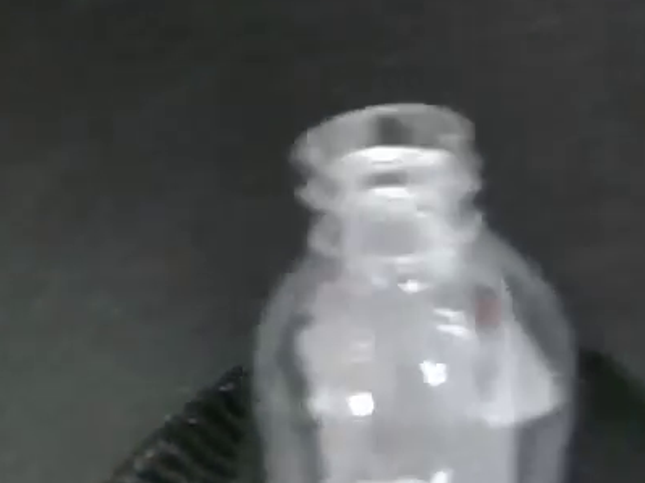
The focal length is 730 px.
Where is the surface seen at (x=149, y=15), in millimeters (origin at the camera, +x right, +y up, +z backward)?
(-22, 29, -95)

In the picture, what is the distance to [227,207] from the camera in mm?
109

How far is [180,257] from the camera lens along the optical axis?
114mm

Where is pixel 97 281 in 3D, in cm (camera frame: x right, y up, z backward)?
(-3.5, -0.6, -11.5)

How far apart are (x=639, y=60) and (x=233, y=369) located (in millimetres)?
78

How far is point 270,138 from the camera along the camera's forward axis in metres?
0.104

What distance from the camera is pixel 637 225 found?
11.5 centimetres

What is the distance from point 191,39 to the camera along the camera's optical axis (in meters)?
0.097

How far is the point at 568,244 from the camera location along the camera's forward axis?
116 mm

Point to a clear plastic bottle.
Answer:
(404, 420)

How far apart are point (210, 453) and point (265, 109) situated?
0.049 metres

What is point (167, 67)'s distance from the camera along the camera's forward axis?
99 millimetres

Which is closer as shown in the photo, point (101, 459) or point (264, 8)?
point (264, 8)

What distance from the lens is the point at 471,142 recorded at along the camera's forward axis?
0.105 meters

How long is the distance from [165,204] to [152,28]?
25 millimetres

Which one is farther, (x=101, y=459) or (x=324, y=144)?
(x=101, y=459)

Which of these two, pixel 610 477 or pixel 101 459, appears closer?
pixel 610 477

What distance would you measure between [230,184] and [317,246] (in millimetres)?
16
